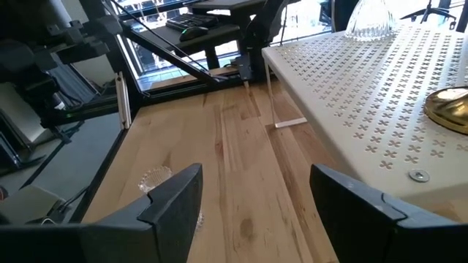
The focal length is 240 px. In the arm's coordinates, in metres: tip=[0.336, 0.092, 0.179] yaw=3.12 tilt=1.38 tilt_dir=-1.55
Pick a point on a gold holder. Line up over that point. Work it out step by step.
Gold holder: at (446, 106)
Where the gripper would land: below the image
Offset right in the image ≈ 0.136 m
Offset up in the image ≈ 0.070 m
Image right, in the arm's axes = (cos(yaw), sin(yaw)) = (cos(3.12), sin(3.12)) = (-1.000, 0.022)
Image up, in the arm's axes = (-sin(yaw), cos(yaw)) = (-0.022, -1.000)
Move = offset right × image right + offset up × image up = 0.136 × (-1.000, 0.022) + 0.070 × (-0.022, -1.000) = (-0.138, -0.067) m
New position = tip + move = (0.336, 0.092) + (-0.138, -0.067) = (0.198, 0.025) m
Distance to move = √((-0.138)² + (-0.067)²) = 0.153 m
Lined up already (within 0.02 m)? 0.153 ≥ 0.02, so no
